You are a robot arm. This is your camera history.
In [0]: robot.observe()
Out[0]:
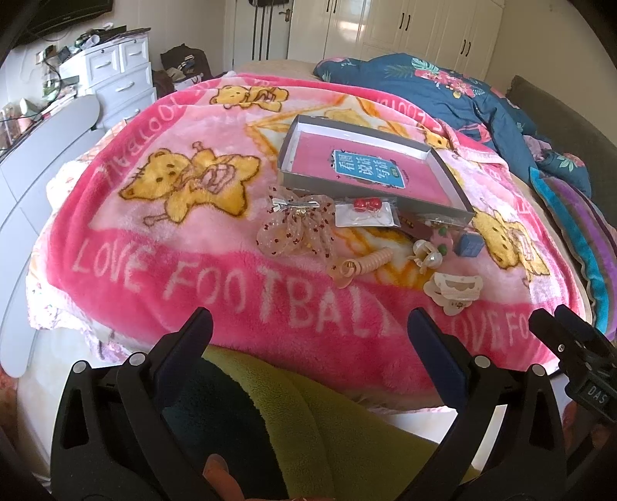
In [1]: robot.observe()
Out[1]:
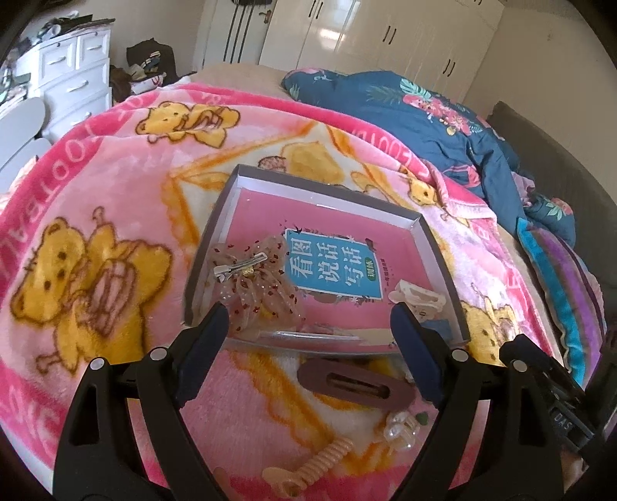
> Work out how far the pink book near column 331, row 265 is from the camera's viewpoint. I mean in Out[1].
Looks like 276mm.
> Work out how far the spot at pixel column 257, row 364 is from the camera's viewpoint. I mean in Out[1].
181mm or so.
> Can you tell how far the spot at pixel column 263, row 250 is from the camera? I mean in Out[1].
218mm from the camera.
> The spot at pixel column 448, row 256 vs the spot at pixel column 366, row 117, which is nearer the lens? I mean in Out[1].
The nearer one is the spot at pixel column 448, row 256.
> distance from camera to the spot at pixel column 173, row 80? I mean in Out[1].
Its depth is about 1341mm.
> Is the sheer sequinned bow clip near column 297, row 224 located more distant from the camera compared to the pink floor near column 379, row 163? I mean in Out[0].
No.
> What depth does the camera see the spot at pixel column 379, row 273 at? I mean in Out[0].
About 248mm.
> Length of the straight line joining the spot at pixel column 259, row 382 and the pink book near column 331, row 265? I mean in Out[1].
I get 155mm.
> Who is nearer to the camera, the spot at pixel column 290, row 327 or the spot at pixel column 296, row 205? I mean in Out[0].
The spot at pixel column 290, row 327 is nearer.
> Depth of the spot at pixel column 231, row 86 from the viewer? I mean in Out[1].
It's roughly 736mm from the lens.
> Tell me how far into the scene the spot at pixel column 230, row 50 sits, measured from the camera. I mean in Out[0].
It's roughly 2355mm from the lens.
